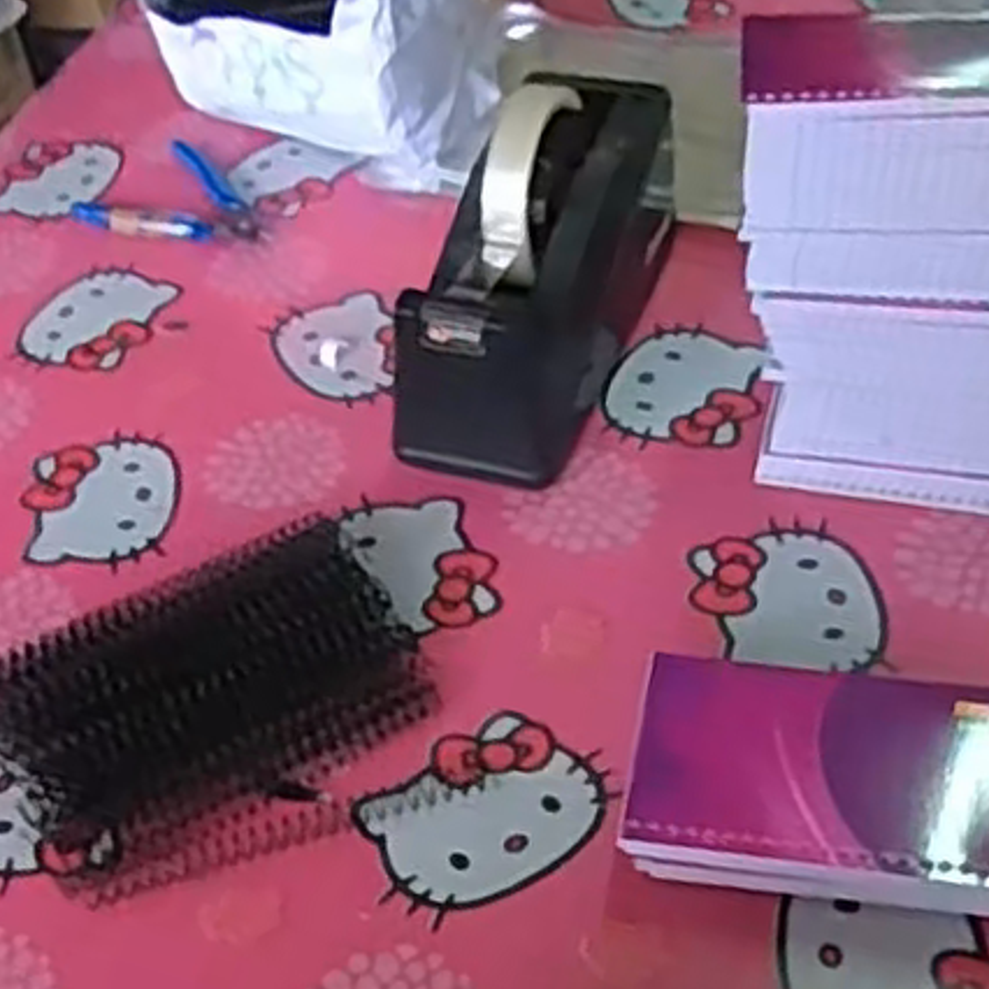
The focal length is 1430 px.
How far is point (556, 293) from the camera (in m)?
0.620
